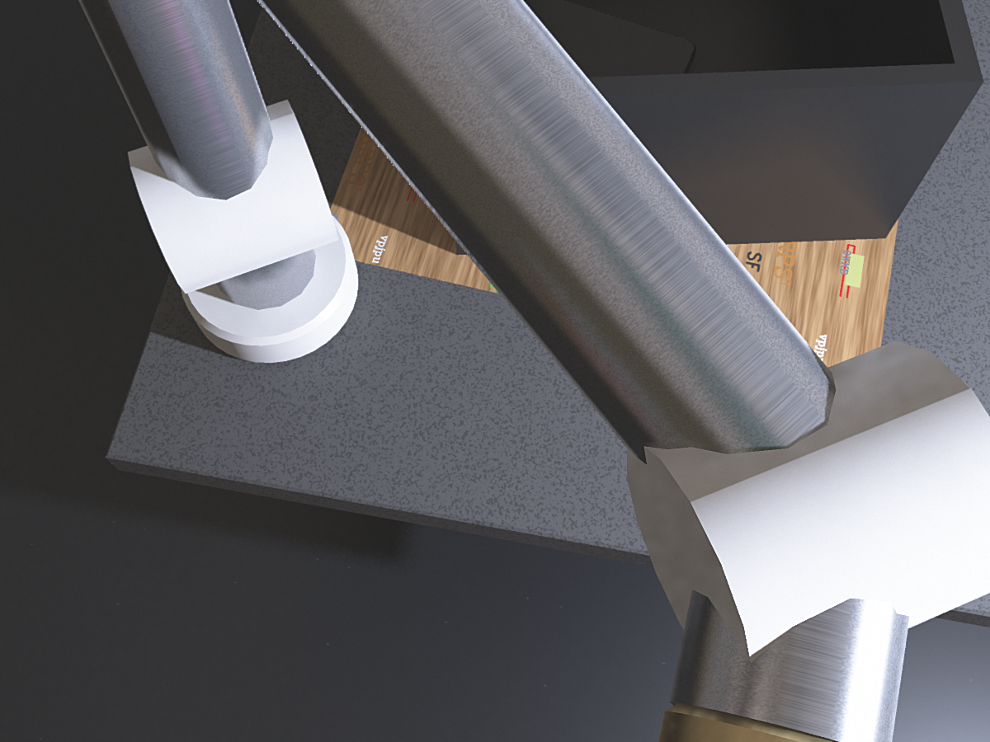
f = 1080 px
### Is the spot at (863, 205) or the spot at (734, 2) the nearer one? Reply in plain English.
Looks like the spot at (863, 205).

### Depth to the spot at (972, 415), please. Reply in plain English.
Looks like 0.324 m.

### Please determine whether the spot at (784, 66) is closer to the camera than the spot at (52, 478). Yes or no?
yes

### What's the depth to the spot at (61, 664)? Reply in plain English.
About 1.238 m.

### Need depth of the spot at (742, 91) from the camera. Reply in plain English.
Roughly 0.598 m.

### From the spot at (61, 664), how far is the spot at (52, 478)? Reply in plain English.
They're about 0.228 m apart.

